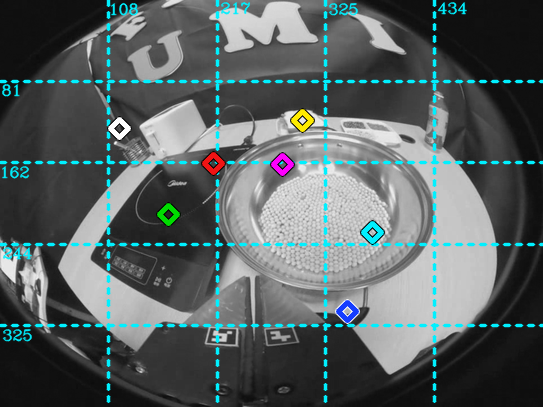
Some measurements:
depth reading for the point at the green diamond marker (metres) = 0.26
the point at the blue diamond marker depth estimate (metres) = 0.17
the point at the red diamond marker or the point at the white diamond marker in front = point at the red diamond marker
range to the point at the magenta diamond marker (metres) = 0.31
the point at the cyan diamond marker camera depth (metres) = 0.22
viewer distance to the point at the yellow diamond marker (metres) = 0.47
